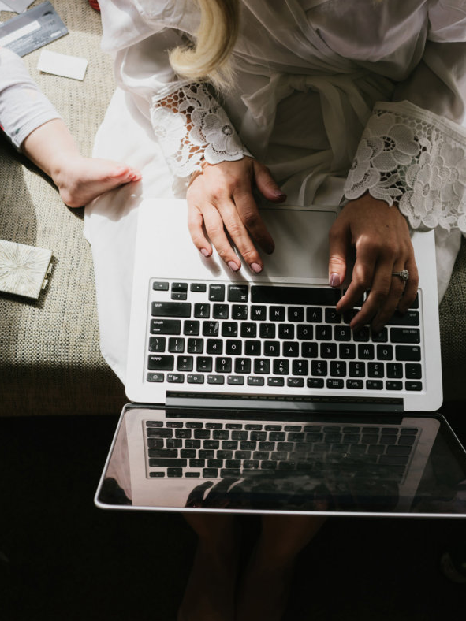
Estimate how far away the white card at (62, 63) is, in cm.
117.5
